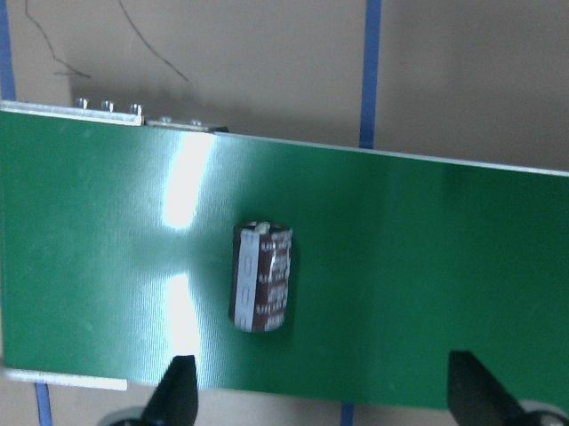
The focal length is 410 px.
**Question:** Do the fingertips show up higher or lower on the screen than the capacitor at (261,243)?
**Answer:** lower

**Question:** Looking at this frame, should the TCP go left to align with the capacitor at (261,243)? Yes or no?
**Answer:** yes

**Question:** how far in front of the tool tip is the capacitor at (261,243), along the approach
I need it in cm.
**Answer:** 5.5 cm

